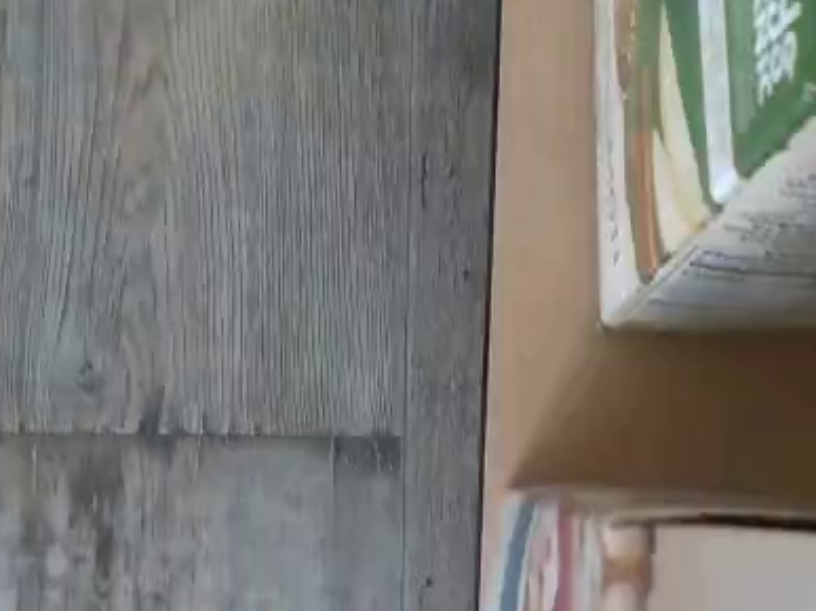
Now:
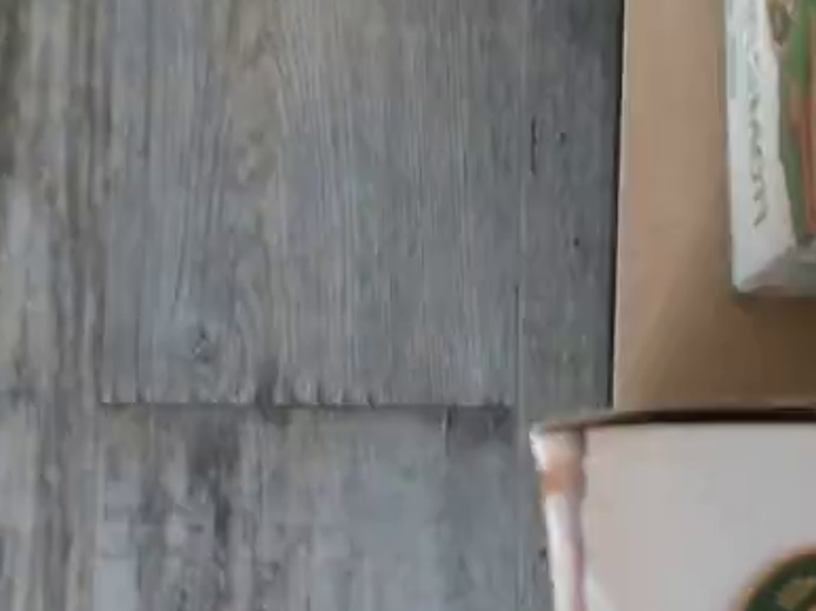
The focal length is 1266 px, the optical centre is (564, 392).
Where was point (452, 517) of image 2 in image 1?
[338, 547]
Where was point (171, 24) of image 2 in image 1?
[62, 56]
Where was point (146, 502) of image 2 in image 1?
[27, 533]
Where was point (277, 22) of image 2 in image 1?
[168, 55]
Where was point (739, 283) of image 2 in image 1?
[606, 317]
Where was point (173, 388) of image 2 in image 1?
[57, 419]
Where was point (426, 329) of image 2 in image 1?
[314, 360]
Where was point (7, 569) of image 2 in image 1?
out of view
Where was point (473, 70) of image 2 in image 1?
[363, 106]
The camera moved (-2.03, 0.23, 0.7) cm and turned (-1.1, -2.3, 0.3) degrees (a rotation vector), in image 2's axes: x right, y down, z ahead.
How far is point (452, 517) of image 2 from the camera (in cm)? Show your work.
In image 1: (338, 547)
Lens distortion: small
With the camera's turn undone = (338, 547) rotated by (1.1, 2.3, -0.3) degrees = (391, 523)
Disparity in x = 391 − 452 = -61 px
Pixels from centre = 391 − 564 = -173 px
Depth = (focal length × move right − pixels from centre × move ahead) / disparity = (1266 × (-2.03) − (-173) × 0.7) / (-61) = (-2569.98 − (-121.1)) / (-61) = -2448.88 / (-61) = 40.1 cm
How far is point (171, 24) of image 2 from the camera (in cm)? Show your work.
In image 1: (62, 56)
Lens distortion: small
With the camera's turn undone = (62, 56) rotated by (1.1, 2.3, -0.3) degrees = (116, 38)
Disparity in x = 116 − 171 = -55 px
Pixels from centre = 116 − 564 = -448 px
Depth = (focal length × move right − pixels from centre × move ahead) / disparity = (1266 × (-2.03) − (-448) × 0.7) / (-55) = (-2569.98 − (-313.6)) / (-55) = -2256.38 / (-55) = 41.0 cm
